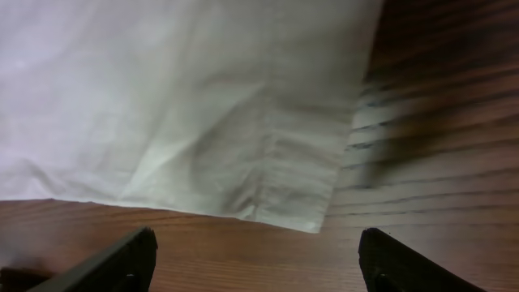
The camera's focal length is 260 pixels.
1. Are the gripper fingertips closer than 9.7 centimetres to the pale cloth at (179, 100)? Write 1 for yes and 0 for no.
1
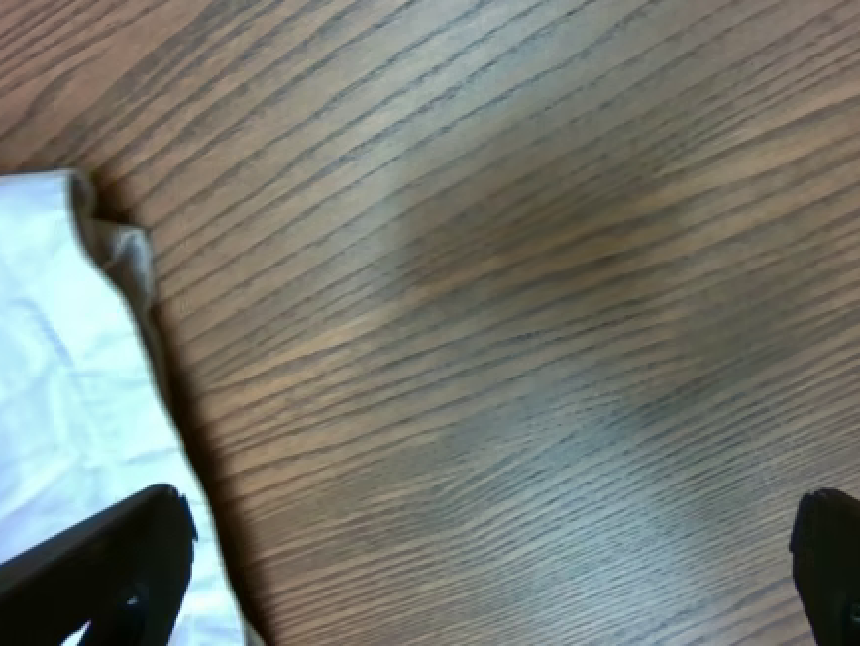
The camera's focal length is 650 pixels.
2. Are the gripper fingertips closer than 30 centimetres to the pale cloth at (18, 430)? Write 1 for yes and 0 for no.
1
